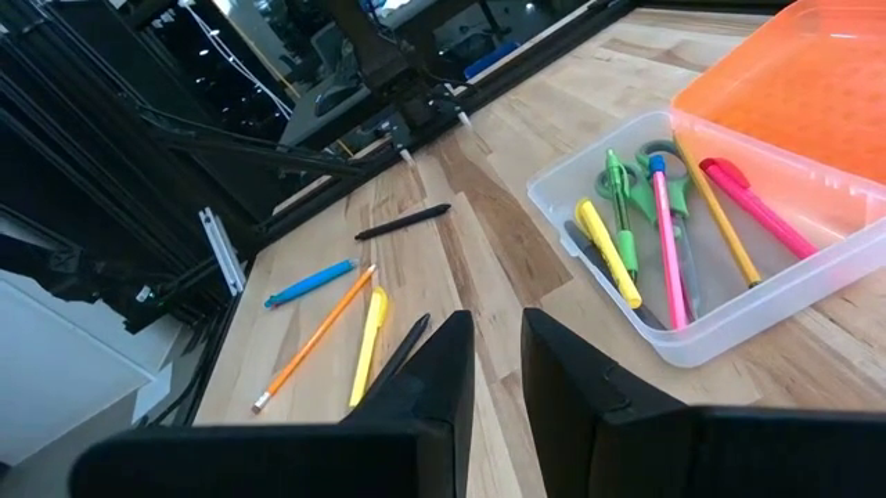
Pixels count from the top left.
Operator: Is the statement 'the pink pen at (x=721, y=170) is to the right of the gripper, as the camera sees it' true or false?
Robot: true
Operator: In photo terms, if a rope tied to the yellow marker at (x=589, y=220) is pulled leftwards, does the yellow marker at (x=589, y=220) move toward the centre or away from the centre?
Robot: toward the centre
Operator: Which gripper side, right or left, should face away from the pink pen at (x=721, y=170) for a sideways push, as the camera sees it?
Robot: left
